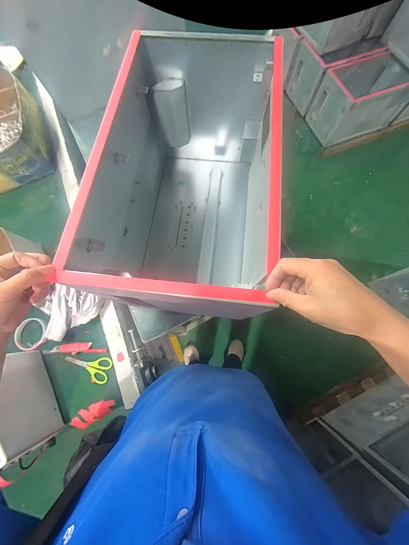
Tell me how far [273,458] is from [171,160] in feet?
2.555

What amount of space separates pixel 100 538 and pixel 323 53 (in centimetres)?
210.8

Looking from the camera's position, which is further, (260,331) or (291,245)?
(291,245)

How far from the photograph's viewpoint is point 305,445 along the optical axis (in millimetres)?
1010

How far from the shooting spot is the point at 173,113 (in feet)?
1.690

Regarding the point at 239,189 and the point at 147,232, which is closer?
the point at 147,232

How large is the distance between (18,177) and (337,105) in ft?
5.746

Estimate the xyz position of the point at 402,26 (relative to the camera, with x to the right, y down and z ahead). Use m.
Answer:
(1.167, -1.452, 1.170)

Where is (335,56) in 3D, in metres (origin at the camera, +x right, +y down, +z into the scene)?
(0.877, -1.454, 1.331)

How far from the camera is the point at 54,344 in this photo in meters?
0.542

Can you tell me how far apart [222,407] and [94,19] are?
3.441ft

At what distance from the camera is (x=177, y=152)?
0.674 meters

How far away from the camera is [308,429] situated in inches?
39.49

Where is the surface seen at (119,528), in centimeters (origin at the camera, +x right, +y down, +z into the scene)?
(-6.8, 20.4, 15.8)

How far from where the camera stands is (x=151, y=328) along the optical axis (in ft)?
1.781

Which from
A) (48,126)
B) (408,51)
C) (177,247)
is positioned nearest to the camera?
(177,247)

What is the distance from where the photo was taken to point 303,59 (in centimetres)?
136.4

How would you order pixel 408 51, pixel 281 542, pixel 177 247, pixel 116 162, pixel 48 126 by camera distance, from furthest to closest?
pixel 408 51 > pixel 48 126 > pixel 177 247 > pixel 116 162 > pixel 281 542

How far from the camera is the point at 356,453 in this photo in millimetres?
730

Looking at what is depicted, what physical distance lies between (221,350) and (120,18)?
144.1cm

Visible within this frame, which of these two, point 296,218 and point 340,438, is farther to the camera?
point 296,218

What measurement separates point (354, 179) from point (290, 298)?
5.859 ft

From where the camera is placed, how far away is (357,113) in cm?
124.8
